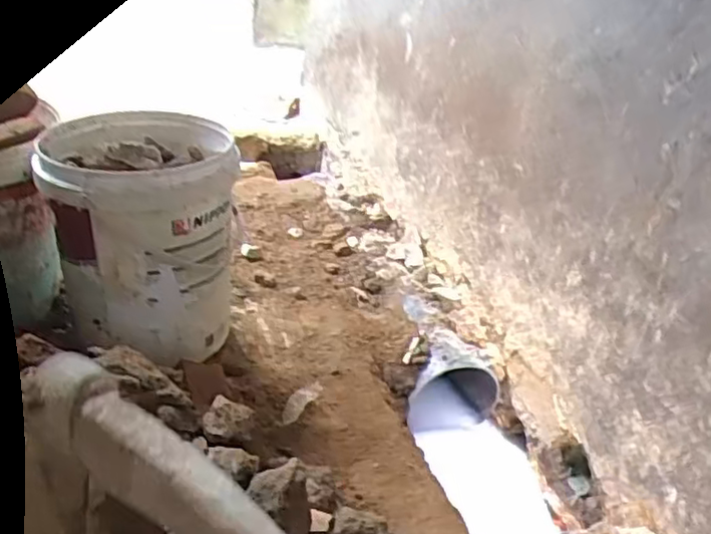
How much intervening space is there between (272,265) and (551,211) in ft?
2.083

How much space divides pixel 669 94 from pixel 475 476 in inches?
31.05

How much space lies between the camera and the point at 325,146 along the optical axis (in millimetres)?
2525

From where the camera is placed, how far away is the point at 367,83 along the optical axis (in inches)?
85.03

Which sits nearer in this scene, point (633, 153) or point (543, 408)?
point (633, 153)

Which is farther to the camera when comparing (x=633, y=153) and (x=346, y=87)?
(x=346, y=87)

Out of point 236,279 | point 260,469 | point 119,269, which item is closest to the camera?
point 260,469

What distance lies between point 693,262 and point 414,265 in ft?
2.561

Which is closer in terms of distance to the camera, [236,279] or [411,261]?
[236,279]

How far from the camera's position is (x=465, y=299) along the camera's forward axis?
156.9 centimetres

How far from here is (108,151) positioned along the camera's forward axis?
1.019 meters

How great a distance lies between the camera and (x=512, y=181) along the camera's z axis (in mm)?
1442

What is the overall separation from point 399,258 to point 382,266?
60mm

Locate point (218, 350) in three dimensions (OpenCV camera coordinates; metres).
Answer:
(-0.242, 0.147, 1.243)

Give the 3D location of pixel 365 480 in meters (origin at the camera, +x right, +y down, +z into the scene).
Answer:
(0.015, 0.322, 1.066)

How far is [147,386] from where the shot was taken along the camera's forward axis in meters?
0.942

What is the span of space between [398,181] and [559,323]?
2.565 ft

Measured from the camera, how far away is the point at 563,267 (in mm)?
1295

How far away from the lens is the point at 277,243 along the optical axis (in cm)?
174.8

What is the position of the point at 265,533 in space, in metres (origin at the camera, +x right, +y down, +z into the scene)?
(-0.055, 0.162, 0.430)

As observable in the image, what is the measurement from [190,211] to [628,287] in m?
0.702

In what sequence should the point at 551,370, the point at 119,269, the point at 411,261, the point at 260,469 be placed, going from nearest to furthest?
1. the point at 260,469
2. the point at 119,269
3. the point at 551,370
4. the point at 411,261

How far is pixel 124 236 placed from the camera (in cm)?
103.9
